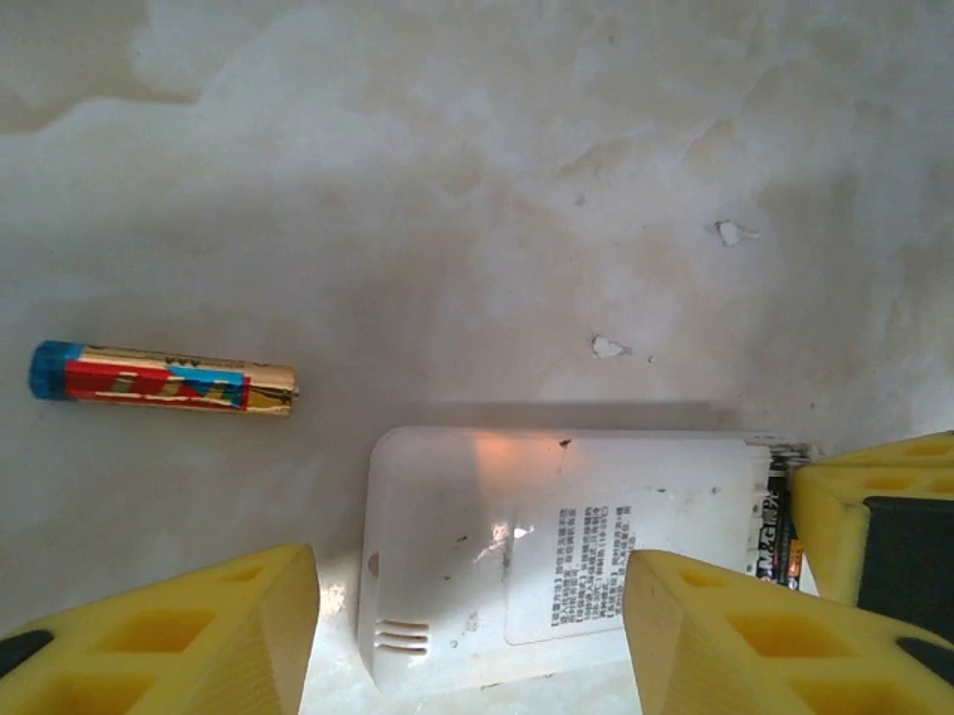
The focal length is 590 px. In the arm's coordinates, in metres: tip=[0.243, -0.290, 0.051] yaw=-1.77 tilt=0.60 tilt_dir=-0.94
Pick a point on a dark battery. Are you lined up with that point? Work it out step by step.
Dark battery: pixel (783, 539)
Spot straight below the gripper: (420, 533)
Error right in the picture ≈ 0.098 m
Error up in the picture ≈ -0.013 m
Picture right, in the arm's axes = (cos(yaw), sin(yaw)) = (cos(-1.77), sin(-1.77)) = (-0.198, -0.980)
Picture up, in the arm's axes = (-sin(yaw), cos(yaw)) = (0.980, -0.198)
Move = error right × picture right + error up × picture up = 0.098 × (-0.198, -0.980) + (-0.013) × (0.980, -0.198) = (-0.032, -0.093) m
New position = tip + move = (0.243, -0.290) + (-0.032, -0.093) = (0.211, -0.383) m
Distance to move = √((-0.032)² + (-0.093)²) = 0.098 m
Lined up (within 0.02 m)? 0.098 ≥ 0.02, so no
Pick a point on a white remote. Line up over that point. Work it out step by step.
White remote: pixel (552, 551)
Spot straight below the gripper: (420, 533)
Error right in the picture ≈ 0.029 m
Error up in the picture ≈ -0.005 m
Picture right, in the arm's axes = (cos(yaw), sin(yaw)) = (cos(-1.77), sin(-1.77)) = (-0.198, -0.980)
Picture up, in the arm's axes = (-sin(yaw), cos(yaw)) = (0.980, -0.198)
Move = error right × picture right + error up × picture up = 0.029 × (-0.198, -0.980) + (-0.005) × (0.980, -0.198) = (-0.011, -0.027) m
New position = tip + move = (0.243, -0.290) + (-0.011, -0.027) = (0.232, -0.317) m
Distance to move = √((-0.011)² + (-0.027)²) = 0.029 m
Lined up before moving (within 0.02 m)? 0.029 ≥ 0.02, so no
